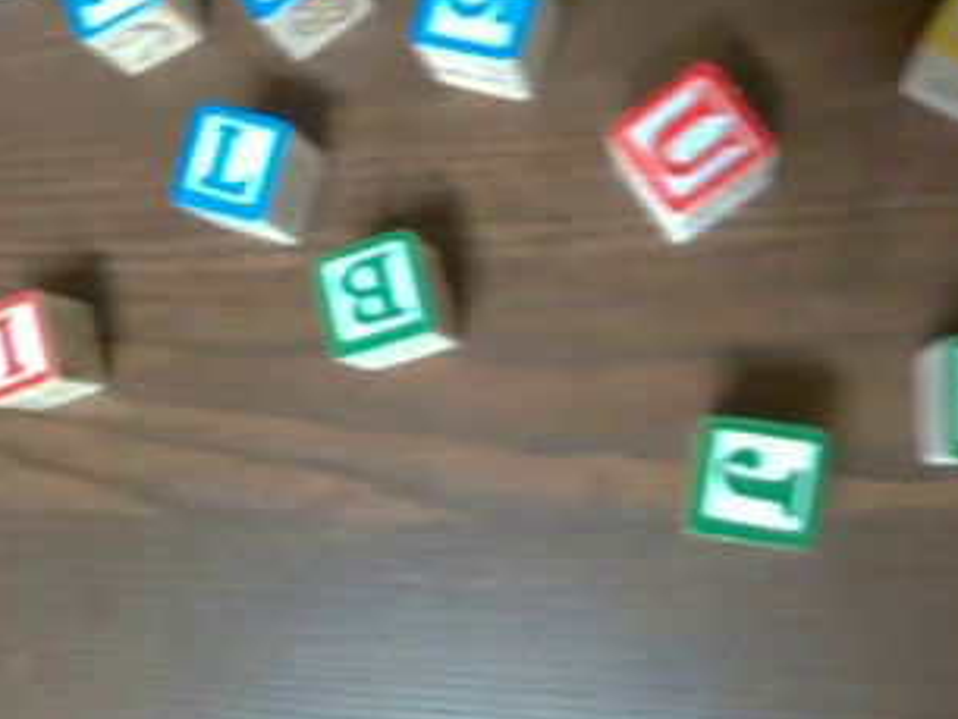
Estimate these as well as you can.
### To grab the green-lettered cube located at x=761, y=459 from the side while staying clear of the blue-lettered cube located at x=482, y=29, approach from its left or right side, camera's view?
right

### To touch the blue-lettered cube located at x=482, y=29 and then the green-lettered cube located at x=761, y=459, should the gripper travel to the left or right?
right

